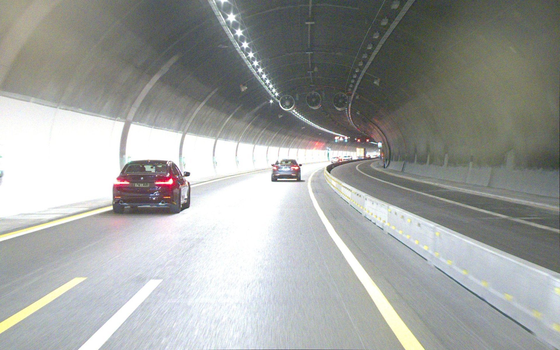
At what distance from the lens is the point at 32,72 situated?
2554 centimetres

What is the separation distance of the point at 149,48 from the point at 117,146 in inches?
217

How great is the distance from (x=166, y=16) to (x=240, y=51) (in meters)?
19.0

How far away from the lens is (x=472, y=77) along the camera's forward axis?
4681 cm

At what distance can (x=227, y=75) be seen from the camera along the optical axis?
58.6 m

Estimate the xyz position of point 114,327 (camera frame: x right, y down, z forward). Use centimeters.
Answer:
(-148, 139, 900)

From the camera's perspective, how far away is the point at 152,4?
3098 cm

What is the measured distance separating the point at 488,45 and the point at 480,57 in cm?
268

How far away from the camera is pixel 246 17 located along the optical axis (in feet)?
141

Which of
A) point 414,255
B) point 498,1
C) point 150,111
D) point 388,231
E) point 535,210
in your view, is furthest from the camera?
point 150,111

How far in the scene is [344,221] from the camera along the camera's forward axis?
948 inches

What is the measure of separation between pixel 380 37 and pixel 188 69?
11207 mm

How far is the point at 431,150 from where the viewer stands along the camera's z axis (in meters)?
77.9

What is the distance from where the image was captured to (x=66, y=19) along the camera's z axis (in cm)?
2498

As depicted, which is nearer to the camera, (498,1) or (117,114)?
(498,1)

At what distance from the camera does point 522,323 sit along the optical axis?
9077 mm

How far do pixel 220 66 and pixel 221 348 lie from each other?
46.1 m

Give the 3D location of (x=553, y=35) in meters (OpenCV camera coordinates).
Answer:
(8.54, -4.19, 30.99)

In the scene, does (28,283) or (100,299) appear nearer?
(100,299)

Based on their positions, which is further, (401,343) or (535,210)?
(535,210)

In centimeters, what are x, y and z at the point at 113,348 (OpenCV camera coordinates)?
(-134, 143, 813)

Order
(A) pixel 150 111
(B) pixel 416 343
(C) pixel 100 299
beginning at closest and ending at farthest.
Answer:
(B) pixel 416 343, (C) pixel 100 299, (A) pixel 150 111

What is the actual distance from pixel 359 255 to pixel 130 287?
15.8ft
